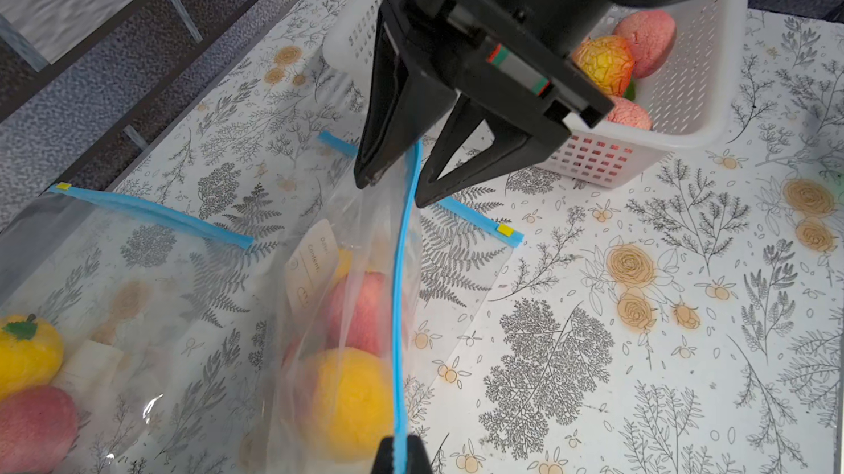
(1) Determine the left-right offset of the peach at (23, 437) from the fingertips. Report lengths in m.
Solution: left by 0.275 m
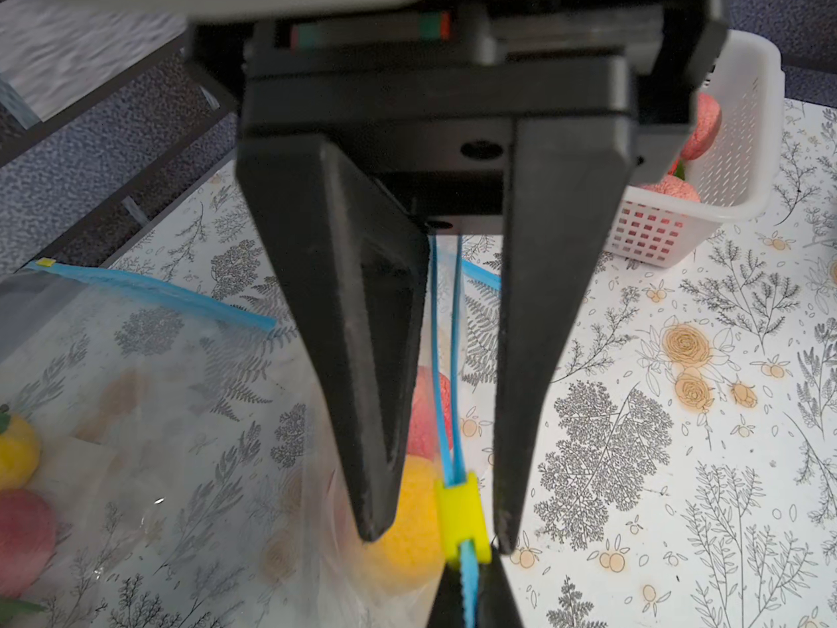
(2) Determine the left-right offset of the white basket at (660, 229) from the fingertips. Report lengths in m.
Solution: right by 0.161 m
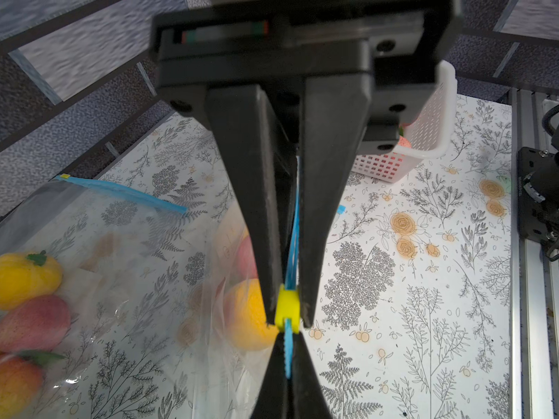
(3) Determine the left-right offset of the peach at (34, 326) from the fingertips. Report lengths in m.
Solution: left by 0.290 m
